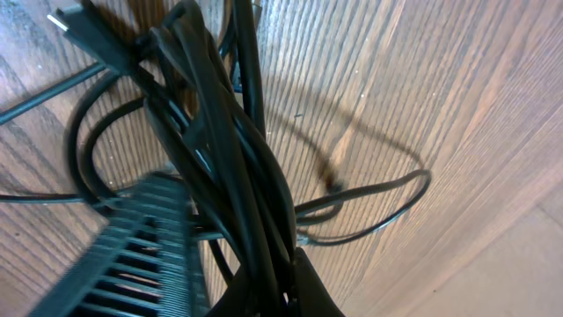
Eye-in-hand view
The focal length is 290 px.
> So how much further back is the spot at pixel column 28, row 298 than the spot at pixel column 153, row 263, then (inches)?
5.4 inches
> So how much further back is the spot at pixel column 526, row 57 than the spot at pixel column 251, row 140, then (inches)?
4.8 inches
> So how much further back is the spot at pixel column 500, row 153 than the spot at pixel column 40, row 276, then (inches)?
2.7 inches
